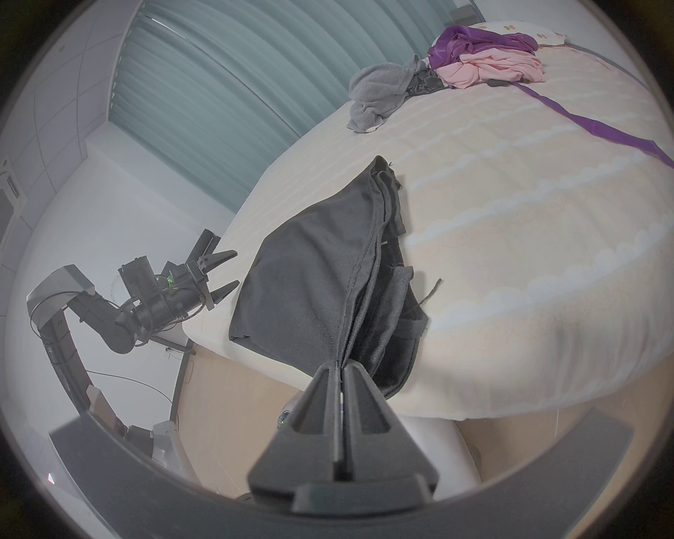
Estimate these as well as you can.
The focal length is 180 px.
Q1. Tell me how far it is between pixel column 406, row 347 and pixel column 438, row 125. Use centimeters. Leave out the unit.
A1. 31.5

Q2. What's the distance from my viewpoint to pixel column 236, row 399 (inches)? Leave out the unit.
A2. 40.7

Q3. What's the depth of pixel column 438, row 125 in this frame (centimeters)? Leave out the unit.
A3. 21.3

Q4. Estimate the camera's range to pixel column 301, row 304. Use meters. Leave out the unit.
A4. 0.189

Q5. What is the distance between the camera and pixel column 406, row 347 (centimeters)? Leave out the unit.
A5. 10.9

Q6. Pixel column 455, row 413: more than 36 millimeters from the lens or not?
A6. yes

